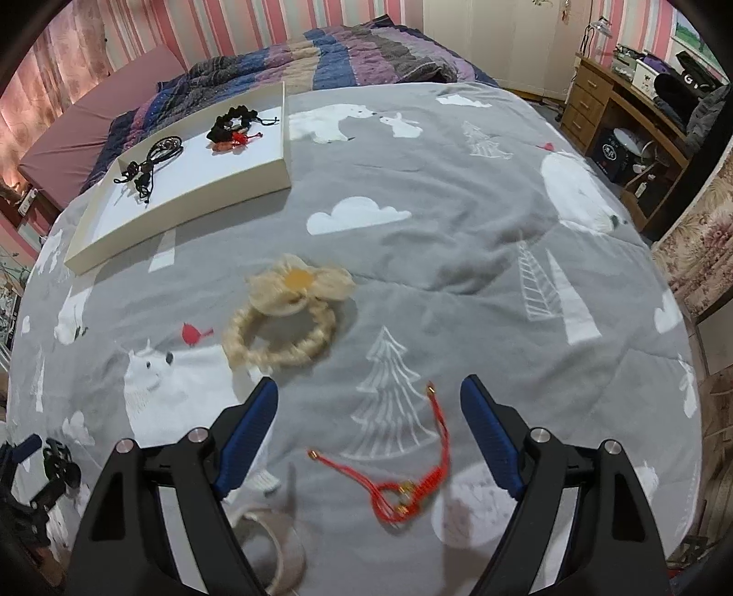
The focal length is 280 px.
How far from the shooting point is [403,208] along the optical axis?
21.8 centimetres

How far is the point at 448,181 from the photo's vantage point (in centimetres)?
22.9

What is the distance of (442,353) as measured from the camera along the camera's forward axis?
16.6 centimetres

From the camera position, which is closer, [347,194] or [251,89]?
[347,194]

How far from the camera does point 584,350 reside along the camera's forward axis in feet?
0.51

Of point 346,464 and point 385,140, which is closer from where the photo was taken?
point 346,464

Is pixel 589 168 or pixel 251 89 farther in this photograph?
pixel 251 89

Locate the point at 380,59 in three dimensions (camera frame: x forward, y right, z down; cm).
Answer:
(92.9, 5.9, -108.9)

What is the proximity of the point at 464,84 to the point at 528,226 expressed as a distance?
0.33 m

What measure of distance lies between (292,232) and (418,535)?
230 mm

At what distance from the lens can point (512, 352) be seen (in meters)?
0.16

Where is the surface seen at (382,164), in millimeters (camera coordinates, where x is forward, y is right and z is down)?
(245, 15, -128)

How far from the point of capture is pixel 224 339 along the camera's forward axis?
0.16 meters

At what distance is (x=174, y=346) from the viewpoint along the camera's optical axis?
0.18 meters

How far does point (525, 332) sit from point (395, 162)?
0.19 meters

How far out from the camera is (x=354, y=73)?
84.0cm

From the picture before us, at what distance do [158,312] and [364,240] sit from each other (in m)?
0.18

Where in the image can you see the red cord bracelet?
[403,486]
